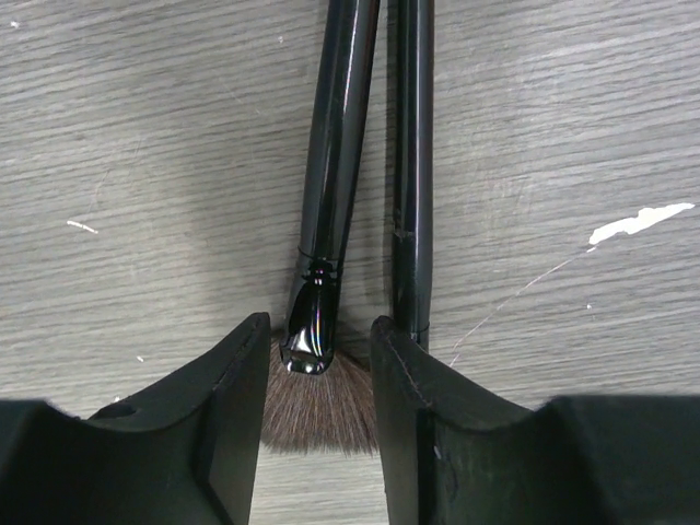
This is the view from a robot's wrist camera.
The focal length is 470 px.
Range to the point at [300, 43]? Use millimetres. 122 millimetres
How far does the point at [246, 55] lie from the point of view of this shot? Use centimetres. 12.3 centimetres
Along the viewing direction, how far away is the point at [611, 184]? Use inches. 5.5 inches
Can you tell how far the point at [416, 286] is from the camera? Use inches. 5.7 inches
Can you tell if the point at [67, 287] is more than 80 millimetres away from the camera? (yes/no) Yes
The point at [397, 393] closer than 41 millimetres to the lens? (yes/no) No
